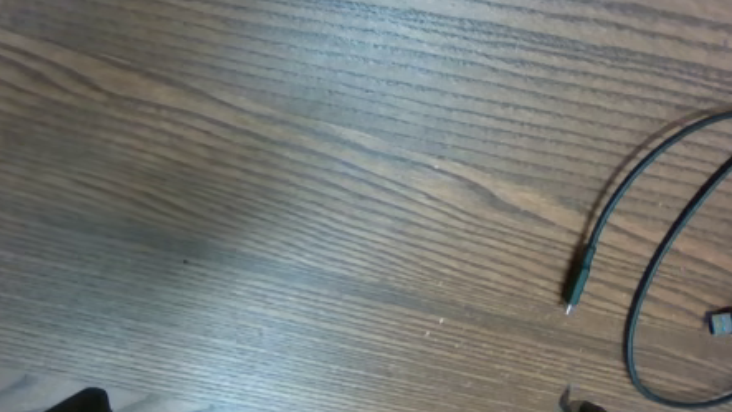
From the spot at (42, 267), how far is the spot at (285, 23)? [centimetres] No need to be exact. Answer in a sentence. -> The spot at (42, 267) and the spot at (285, 23) are 16 cm apart.
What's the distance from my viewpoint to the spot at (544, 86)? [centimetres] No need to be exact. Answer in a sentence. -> The spot at (544, 86) appears at a camera distance of 27 cm.
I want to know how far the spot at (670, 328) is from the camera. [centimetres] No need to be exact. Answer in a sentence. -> The image puts the spot at (670, 328) at a depth of 33 cm.
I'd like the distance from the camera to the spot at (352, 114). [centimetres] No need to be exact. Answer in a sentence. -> The distance from the camera to the spot at (352, 114) is 26 cm.
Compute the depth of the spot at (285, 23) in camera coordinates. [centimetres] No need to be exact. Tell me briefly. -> The spot at (285, 23) sits 24 cm from the camera.
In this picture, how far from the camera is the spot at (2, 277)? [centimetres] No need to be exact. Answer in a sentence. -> Seen from the camera, the spot at (2, 277) lies at a depth of 24 cm.
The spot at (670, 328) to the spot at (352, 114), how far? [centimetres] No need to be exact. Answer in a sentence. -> The real-world distance between the spot at (670, 328) and the spot at (352, 114) is approximately 24 cm.
